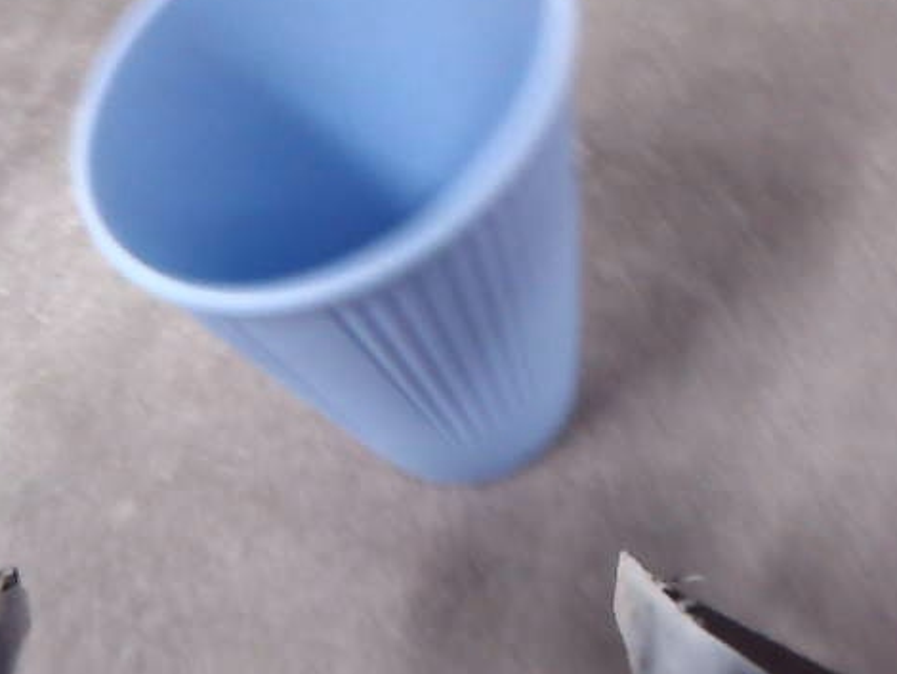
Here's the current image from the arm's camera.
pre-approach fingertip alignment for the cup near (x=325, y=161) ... left by 1 mm / up by 58 mm
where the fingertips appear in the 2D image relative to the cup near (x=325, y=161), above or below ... below
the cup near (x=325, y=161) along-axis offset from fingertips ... 87 mm
